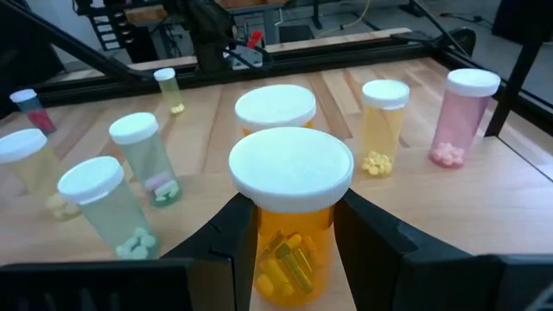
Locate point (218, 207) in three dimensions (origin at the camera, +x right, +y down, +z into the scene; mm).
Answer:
(-37, 36, 185)

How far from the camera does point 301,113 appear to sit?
0.467 feet

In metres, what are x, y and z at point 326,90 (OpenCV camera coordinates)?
(0.077, -0.092, 0.410)

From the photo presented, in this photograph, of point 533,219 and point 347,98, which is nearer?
point 533,219

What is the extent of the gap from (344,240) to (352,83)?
36.4cm

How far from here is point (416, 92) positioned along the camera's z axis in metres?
0.372

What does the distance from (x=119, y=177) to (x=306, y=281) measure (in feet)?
0.314

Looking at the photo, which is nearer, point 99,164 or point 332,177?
point 332,177

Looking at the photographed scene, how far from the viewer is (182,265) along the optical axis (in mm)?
36

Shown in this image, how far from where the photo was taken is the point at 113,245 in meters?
0.151

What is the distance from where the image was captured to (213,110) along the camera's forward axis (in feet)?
1.323

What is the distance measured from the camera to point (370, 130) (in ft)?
0.577

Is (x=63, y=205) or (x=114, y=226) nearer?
(x=114, y=226)

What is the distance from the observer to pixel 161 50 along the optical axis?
143.4 centimetres

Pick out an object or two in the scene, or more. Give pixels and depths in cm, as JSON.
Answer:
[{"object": "orange bottle", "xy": [289, 220], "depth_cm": 9.5}]

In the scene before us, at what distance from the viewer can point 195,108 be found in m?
0.413

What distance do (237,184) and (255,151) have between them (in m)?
0.016

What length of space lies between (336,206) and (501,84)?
34.5cm
